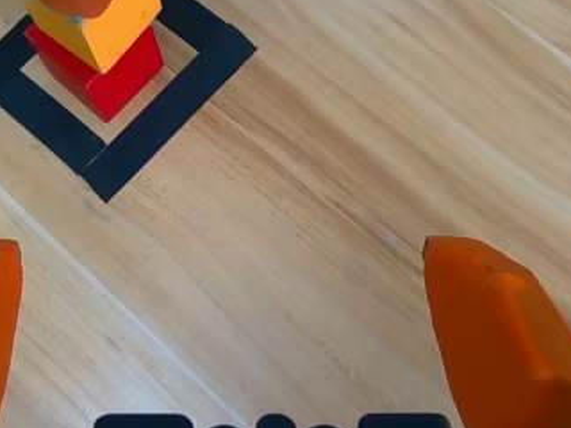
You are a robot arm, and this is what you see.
Let me know the depth of the point at column 241, row 179. Use centimetres.
31.7
Depth estimate for the point at column 405, row 325, please. Use centimetres.
30.1
Give me the direct distance from the point at column 113, row 156 to the point at column 241, row 179. Use centimetres.
6.1
What's the spatial distance between the point at column 405, row 325 and the point at column 86, row 156? Use centimetres.
16.2
What's the distance from my viewpoint to the point at column 86, row 156? Use centimetres.
31.9
Tell me how far into the scene the point at column 70, row 97 sits, measured from the camera. Use centimetres.
32.7
What's the spatial distance between the point at column 537, row 91 and the point at column 70, row 97? Use centimetres.
21.5
